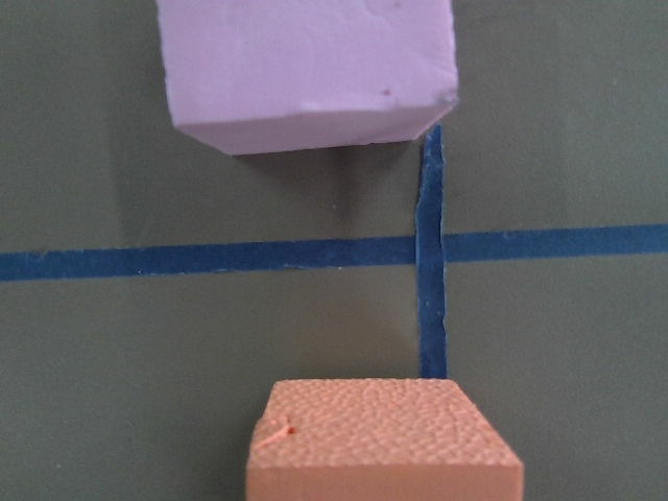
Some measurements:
From the lens, the point at (517, 415) is about 171 mm away.
Of the pair the point at (141, 146) and the point at (348, 474), the one farther out is the point at (141, 146).
The z-distance from the camera to the point at (594, 437) is 173 mm.
Of the point at (249, 58) and the point at (519, 349), the camera is farther from the point at (519, 349).
